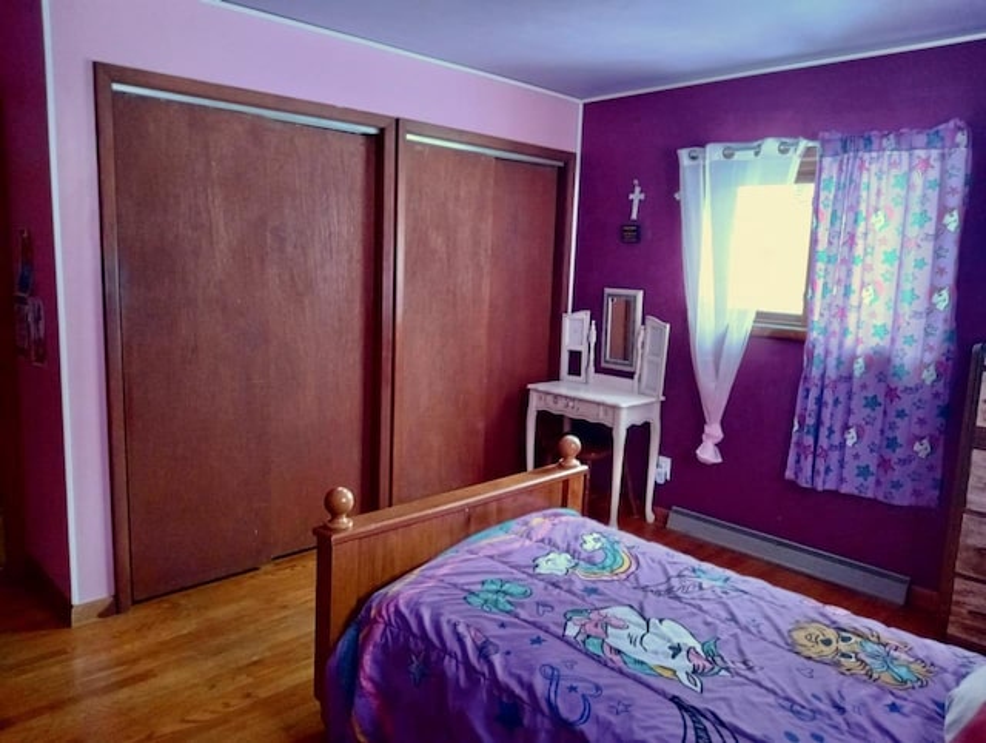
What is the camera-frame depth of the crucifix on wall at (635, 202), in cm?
387.5
